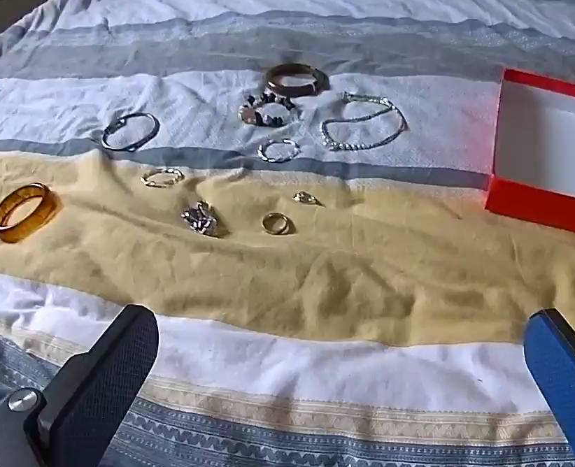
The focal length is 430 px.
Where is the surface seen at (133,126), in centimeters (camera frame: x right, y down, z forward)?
(-18.5, -12.2, 47.9)

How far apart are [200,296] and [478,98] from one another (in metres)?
0.380

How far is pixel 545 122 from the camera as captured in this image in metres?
0.409

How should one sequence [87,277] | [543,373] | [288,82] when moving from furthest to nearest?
[288,82]
[87,277]
[543,373]

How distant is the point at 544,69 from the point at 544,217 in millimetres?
321

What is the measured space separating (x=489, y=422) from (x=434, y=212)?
0.183m

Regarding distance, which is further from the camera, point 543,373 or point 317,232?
point 317,232

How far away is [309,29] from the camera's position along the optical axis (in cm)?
65.0

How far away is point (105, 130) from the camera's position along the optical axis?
0.479 metres

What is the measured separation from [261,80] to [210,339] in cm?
36.8

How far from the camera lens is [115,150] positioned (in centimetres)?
44.9

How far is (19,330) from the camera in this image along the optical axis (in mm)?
286

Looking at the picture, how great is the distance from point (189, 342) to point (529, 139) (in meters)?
0.378

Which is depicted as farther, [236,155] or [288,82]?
[288,82]

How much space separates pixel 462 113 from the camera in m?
0.437

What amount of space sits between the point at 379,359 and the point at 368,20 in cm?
61.7

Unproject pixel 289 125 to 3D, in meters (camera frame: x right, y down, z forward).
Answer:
(0.002, -0.115, 0.454)

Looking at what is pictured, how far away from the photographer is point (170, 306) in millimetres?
297

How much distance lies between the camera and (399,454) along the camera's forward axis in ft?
0.679

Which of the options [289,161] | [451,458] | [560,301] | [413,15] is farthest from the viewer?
[413,15]

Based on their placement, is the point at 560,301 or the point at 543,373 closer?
the point at 543,373

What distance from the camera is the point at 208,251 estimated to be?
0.326m

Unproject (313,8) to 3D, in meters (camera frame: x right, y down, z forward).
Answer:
(0.042, -0.428, 0.743)
